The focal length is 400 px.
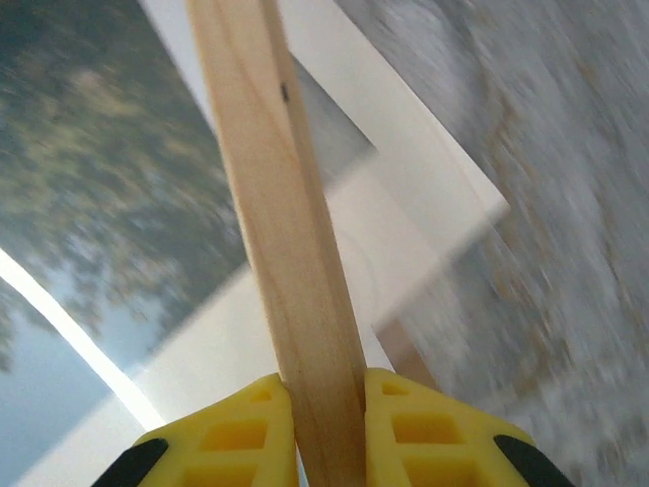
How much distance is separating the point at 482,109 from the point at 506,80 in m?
0.015

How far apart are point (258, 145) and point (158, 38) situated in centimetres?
9.6

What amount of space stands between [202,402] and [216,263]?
53 millimetres

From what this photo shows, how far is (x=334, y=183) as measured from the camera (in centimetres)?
15.1

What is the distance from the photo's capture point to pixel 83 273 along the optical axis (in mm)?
145

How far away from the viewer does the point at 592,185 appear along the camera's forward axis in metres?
0.160

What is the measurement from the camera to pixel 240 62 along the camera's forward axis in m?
0.082

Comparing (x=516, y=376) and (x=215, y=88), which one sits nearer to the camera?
(x=215, y=88)

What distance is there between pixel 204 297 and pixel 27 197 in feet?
0.239

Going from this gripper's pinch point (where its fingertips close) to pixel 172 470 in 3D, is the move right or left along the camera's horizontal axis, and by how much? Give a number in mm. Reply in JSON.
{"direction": "left", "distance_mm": 23}

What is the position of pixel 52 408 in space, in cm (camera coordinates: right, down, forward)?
(-10.1, 6.1, 14.5)

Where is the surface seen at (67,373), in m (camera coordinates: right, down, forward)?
(-0.096, 0.048, 0.145)

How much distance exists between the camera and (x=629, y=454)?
0.166 metres

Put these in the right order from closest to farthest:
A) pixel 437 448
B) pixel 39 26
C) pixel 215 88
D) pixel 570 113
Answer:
pixel 437 448
pixel 215 88
pixel 39 26
pixel 570 113

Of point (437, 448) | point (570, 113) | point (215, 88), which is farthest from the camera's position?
point (570, 113)

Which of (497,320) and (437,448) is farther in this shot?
(497,320)

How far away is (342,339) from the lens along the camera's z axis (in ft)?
0.269

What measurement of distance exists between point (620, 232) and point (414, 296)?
91 millimetres

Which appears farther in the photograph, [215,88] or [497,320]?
[497,320]

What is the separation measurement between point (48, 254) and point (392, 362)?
0.136 m

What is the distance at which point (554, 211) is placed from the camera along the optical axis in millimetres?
159

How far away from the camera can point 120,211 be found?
0.145m

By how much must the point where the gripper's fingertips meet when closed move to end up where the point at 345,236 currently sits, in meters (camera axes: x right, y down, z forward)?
(0.006, -0.038, 0.059)

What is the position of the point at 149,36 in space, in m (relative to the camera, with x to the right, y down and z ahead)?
(-0.064, -0.076, 0.143)

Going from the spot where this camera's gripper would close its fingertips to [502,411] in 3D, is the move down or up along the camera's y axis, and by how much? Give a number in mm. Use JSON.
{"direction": "down", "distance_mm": 33}

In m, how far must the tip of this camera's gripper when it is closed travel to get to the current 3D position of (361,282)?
0.065

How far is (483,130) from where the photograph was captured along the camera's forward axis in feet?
0.511
